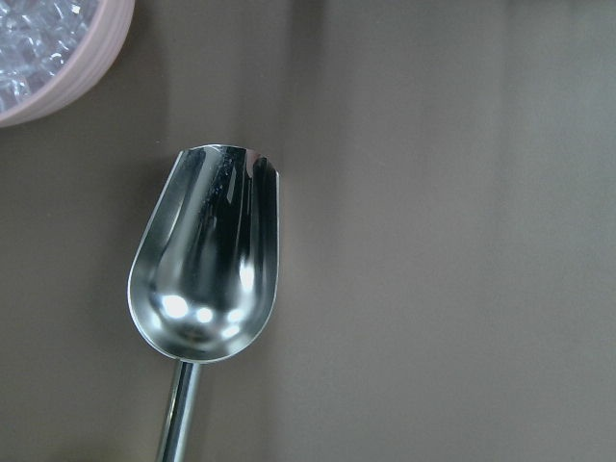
the surface at <404, 251> distance from the surface at <76, 268> - 244 millimeters
the surface at <187, 176> camera depth - 301 millimeters
spatial distance the surface at <544, 218> to the surface at <187, 176> - 252 millimeters
camera range to the surface at <366, 366> - 332 millimeters
the surface at <366, 366>–the surface at <288, 178> distance - 151 millimeters
the surface at <76, 268> distance to camera - 333 millimeters
the surface at <544, 218> distance from viewpoint - 317 millimeters
